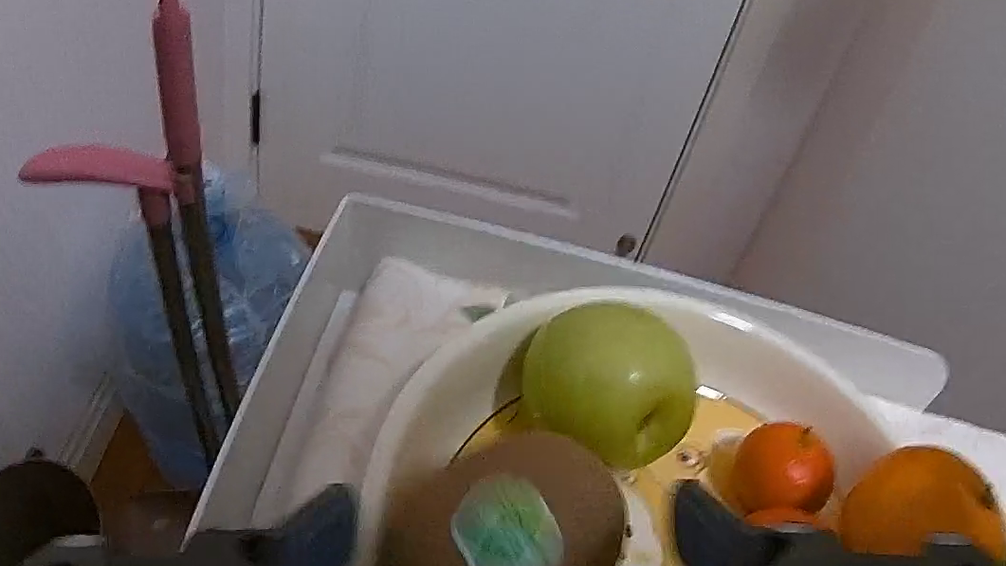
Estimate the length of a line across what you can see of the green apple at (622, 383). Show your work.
Real span ≈ 5.6 cm
Endpoints: (534, 334), (690, 422)
Apparent span = √((690 - 534)² + (422 - 334)²) = 179 px
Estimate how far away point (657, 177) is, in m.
1.215
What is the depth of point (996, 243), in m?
0.598
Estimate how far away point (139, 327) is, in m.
0.745
